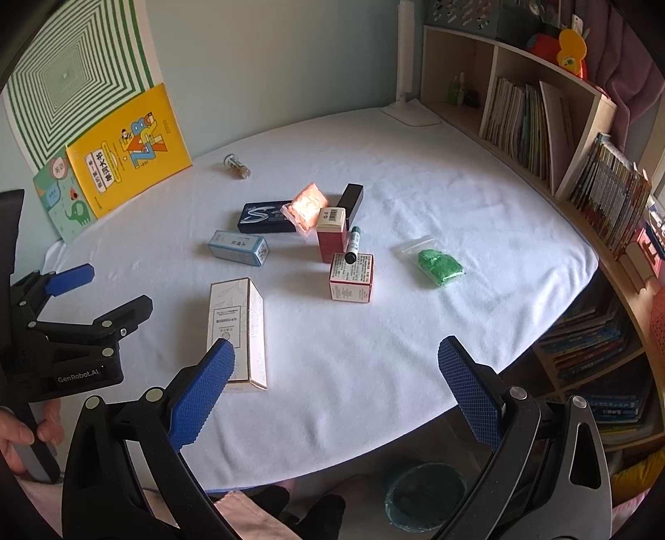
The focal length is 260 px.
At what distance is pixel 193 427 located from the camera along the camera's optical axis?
66mm

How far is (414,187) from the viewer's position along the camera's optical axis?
39.6cm

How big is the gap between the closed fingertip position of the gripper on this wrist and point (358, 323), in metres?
0.147

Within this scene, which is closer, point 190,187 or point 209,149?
point 190,187

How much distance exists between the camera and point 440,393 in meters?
0.221

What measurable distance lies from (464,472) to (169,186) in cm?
132.3

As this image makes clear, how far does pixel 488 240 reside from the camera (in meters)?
0.324

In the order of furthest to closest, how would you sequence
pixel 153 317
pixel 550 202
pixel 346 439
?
1. pixel 550 202
2. pixel 153 317
3. pixel 346 439

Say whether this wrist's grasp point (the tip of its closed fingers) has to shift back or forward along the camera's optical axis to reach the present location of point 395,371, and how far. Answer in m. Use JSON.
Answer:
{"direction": "forward", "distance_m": 0.110}

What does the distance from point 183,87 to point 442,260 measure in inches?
25.38

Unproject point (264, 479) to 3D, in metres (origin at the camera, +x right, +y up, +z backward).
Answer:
(-0.071, -0.206, -0.181)

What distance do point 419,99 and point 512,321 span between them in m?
0.723

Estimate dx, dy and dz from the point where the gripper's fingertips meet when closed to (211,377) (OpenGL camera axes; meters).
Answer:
(-0.050, -0.006, 0.043)

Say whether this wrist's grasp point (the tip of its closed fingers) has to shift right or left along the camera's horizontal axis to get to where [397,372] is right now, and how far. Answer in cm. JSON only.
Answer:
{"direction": "right", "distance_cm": 6.2}

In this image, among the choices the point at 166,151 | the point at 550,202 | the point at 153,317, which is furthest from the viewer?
the point at 166,151

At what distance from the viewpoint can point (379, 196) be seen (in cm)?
38.7

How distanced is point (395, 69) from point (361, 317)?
69.9cm

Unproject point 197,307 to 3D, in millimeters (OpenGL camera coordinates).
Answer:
(-181, -48, -295)

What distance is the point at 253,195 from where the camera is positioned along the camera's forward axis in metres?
0.414

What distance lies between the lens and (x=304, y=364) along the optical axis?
0.250 meters

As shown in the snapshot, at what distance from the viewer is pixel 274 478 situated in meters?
0.182

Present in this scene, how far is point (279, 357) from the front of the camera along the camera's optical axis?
256mm

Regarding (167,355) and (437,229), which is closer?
(167,355)

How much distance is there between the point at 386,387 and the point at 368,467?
30.73 inches

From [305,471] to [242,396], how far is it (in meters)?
0.102

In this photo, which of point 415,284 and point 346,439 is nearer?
point 346,439

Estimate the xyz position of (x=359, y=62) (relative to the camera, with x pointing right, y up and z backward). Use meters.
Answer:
(0.062, 0.555, -0.506)
